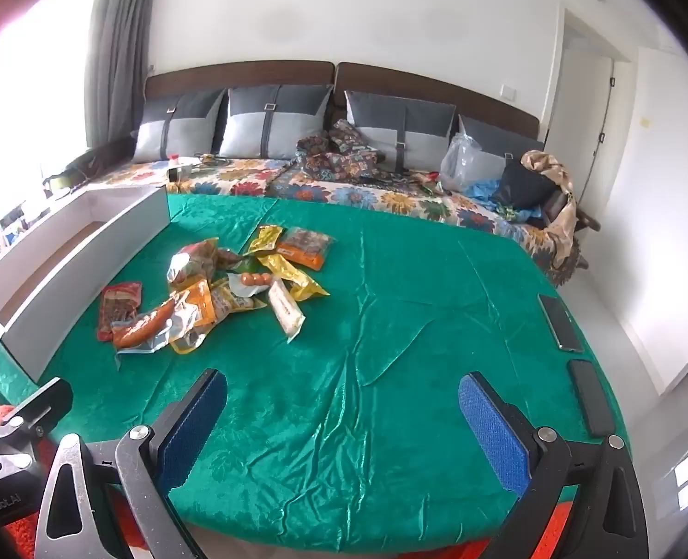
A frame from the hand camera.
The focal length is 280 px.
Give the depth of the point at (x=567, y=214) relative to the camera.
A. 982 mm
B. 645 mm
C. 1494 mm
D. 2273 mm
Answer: A
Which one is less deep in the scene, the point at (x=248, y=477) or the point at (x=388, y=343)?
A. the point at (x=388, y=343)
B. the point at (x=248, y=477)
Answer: B
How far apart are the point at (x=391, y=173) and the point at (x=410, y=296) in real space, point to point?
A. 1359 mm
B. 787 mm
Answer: B
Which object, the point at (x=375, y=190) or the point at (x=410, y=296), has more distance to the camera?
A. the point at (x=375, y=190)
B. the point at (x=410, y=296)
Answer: A
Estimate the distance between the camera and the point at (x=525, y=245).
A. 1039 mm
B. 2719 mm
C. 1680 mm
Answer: A
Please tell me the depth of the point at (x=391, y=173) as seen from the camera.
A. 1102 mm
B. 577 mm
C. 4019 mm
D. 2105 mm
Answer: A
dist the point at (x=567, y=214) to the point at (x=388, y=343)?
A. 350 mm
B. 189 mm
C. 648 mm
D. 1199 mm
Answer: D
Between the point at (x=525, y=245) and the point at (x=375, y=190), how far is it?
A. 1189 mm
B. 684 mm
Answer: B
